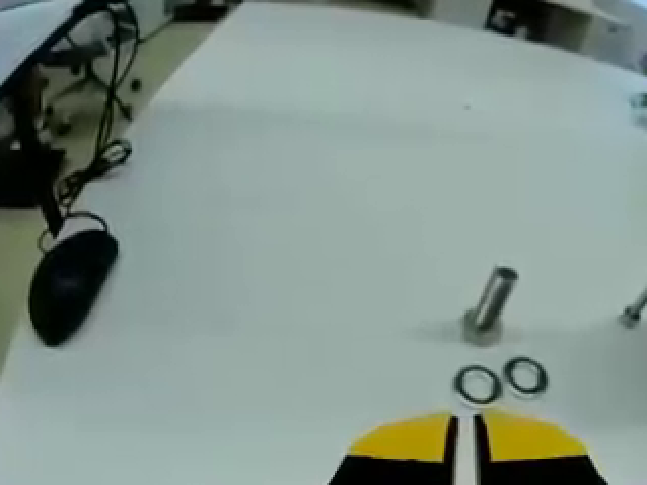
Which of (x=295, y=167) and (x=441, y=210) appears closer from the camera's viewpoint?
(x=441, y=210)

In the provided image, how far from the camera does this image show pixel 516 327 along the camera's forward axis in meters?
0.326

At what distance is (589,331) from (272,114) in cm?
46.5

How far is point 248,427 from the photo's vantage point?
10.41 inches

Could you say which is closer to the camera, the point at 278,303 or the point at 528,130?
the point at 278,303

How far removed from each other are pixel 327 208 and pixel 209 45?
54.3cm

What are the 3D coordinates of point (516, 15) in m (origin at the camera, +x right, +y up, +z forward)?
(1.718, 2.209, 3.406)

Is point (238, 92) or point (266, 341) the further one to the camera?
point (238, 92)

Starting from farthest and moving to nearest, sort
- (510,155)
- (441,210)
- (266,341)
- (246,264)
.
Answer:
(510,155) → (441,210) → (246,264) → (266,341)

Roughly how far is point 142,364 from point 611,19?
349.8 cm

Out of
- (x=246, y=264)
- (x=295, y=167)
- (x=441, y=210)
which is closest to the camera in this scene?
(x=246, y=264)

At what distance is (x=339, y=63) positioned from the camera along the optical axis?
73.0 centimetres

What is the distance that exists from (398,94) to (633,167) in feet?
1.352

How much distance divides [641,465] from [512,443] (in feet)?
0.858

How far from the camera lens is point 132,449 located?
0.803 ft

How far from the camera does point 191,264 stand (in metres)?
0.365

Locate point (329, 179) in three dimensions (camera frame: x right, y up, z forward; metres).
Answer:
(0.006, 0.067, 0.464)

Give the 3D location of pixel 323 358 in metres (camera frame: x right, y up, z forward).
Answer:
(-0.003, -0.083, 0.306)

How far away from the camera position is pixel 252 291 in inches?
13.71

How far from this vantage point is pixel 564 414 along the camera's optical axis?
10.37 inches

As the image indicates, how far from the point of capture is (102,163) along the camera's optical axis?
1.495 ft

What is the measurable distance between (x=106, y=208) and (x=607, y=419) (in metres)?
0.498

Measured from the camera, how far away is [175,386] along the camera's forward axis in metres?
0.282
